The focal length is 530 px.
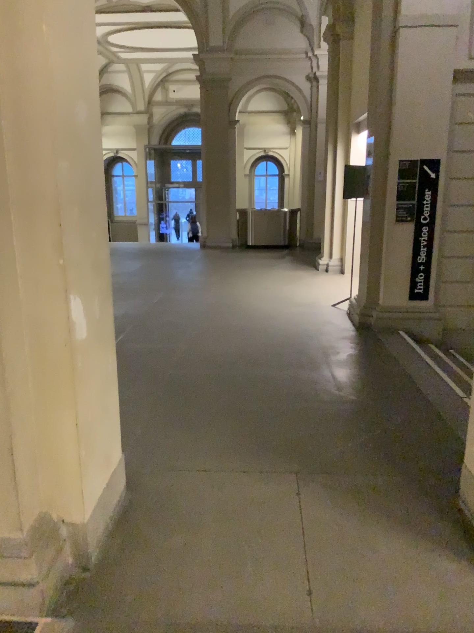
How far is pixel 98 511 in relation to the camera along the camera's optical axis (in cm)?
225

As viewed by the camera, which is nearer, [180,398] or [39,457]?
[39,457]

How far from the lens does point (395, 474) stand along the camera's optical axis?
9.59 feet

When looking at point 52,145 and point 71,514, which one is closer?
point 52,145

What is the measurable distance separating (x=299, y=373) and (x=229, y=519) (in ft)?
6.85

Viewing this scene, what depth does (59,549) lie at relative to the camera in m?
2.07

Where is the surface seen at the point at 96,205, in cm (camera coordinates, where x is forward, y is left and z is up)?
(231, 61, 46)

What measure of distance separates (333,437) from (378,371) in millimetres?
1373

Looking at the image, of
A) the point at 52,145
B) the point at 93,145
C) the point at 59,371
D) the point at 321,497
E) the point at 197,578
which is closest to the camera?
the point at 52,145

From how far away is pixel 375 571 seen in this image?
7.19 ft

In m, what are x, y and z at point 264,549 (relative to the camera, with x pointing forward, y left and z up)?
(2.33, -0.12, -1.06)

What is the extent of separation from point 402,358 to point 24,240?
3.85m

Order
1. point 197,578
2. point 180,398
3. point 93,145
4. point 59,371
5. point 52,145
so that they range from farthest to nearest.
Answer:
point 180,398 → point 93,145 → point 197,578 → point 59,371 → point 52,145

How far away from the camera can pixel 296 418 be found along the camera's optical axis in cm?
365

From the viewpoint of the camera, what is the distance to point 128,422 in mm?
3576

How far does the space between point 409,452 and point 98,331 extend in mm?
1985

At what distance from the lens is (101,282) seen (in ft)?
7.73

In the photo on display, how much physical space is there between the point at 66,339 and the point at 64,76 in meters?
0.97

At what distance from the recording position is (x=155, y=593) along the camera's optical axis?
2.07m

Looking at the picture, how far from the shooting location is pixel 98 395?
231 centimetres

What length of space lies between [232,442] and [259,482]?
1.57ft

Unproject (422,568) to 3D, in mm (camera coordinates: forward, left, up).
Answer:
(2205, -779, -1082)
